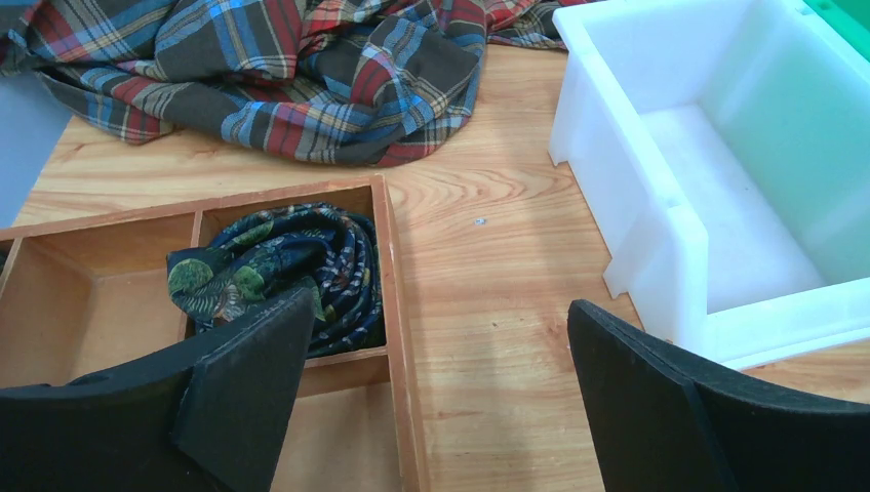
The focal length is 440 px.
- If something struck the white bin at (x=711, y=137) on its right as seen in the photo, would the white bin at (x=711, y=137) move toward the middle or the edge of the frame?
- the middle
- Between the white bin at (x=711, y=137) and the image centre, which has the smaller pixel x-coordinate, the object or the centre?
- the centre
